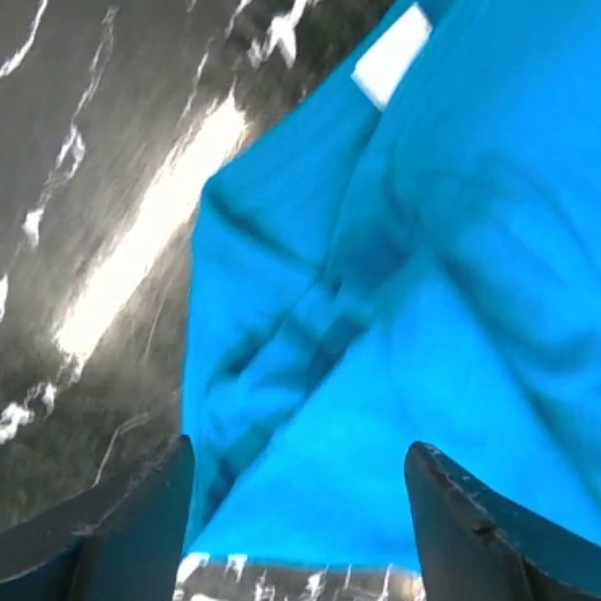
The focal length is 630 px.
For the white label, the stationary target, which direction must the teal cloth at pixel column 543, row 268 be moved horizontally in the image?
Left

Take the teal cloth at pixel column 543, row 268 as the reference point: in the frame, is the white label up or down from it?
Up

